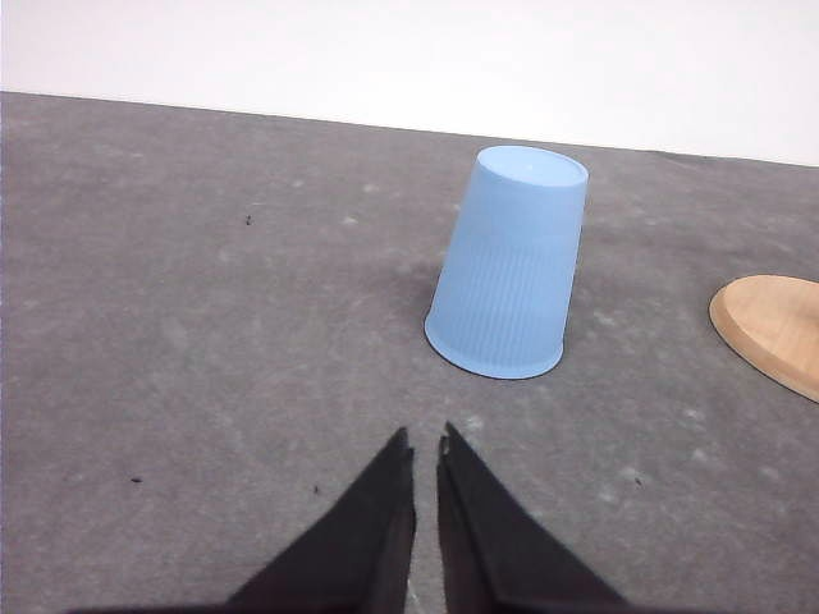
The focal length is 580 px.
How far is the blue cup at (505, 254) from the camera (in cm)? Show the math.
Real size ≈ 12.7 cm
Edges: (488, 375), (522, 146)
Size in the image = √((522 − 488)² + (375 − 146)²) = 232 px
Distance from the camera = focal length × real size ÷ size in the image = 580 × 12.7 ÷ 232 = 31.8 cm
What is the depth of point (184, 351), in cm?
31.3
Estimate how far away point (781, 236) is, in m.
0.557
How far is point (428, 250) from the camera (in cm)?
44.7
